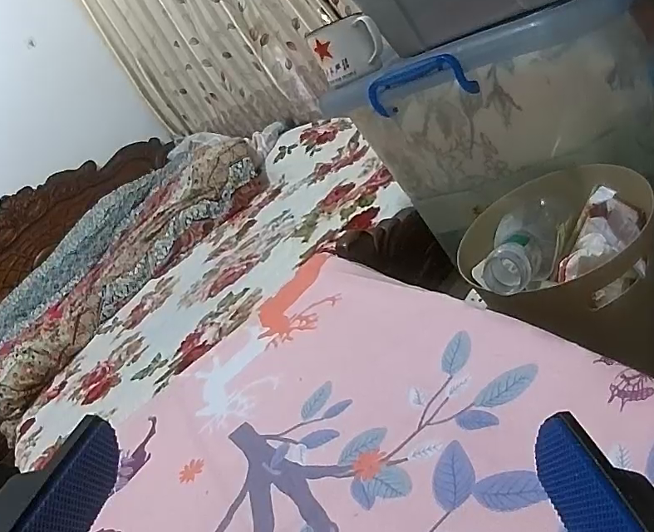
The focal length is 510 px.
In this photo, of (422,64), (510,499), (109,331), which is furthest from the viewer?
(109,331)

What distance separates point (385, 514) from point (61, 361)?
145.3cm

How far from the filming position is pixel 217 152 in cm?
177.4

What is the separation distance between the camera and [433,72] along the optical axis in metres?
0.541

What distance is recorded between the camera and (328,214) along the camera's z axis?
1.106 m

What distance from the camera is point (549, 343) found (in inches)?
13.02

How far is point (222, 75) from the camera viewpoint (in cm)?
196.7

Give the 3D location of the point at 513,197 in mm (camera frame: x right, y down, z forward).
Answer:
(221, -83, 579)

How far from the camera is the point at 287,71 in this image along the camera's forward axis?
70.35 inches

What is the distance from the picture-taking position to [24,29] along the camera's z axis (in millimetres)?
2185

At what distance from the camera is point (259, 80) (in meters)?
1.864

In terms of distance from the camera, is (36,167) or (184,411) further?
(36,167)

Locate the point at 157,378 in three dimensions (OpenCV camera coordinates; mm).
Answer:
(-320, 211, 914)

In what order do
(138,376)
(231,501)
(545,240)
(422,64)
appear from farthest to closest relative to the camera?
(138,376) → (422,64) → (545,240) → (231,501)

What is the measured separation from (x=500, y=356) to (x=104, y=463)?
0.308 m

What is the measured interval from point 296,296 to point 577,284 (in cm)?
38.2

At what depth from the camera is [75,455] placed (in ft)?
0.301

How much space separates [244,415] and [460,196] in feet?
1.388

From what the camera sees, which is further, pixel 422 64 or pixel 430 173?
pixel 430 173

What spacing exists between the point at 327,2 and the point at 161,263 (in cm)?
99.9

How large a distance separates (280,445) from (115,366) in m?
0.875

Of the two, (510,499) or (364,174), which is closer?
(510,499)

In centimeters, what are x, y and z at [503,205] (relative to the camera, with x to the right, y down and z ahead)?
(20.8, -7.2, 57.8)
